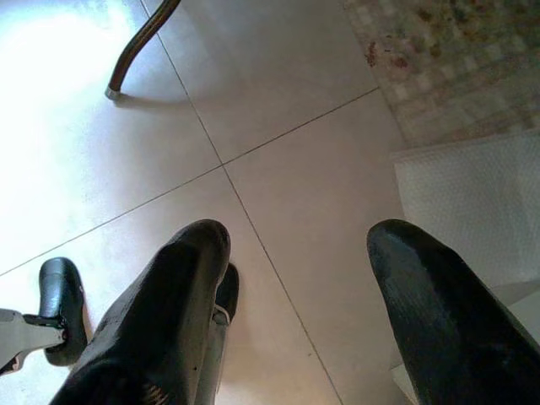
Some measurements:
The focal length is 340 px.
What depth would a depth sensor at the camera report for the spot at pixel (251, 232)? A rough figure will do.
approximately 26 in
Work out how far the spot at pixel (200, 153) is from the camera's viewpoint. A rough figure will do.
approximately 26 in
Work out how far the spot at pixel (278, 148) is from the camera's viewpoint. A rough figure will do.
approximately 26 in
